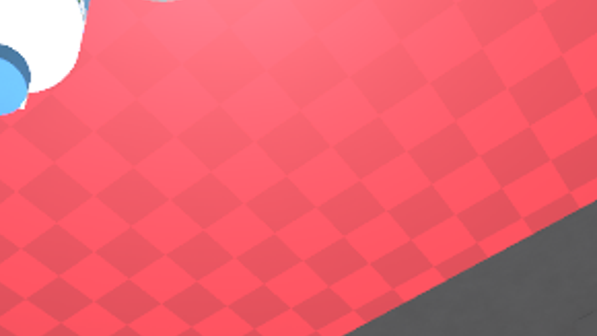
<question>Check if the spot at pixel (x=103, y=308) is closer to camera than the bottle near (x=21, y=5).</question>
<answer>no</answer>
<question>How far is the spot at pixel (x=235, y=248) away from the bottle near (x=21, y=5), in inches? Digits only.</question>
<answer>13.3</answer>
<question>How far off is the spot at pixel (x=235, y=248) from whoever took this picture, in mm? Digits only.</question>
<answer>620</answer>
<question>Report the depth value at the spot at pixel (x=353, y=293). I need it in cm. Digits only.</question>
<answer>67.5</answer>
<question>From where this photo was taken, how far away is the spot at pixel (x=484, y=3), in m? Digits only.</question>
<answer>0.518</answer>
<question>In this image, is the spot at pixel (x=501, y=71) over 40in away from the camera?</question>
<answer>no</answer>
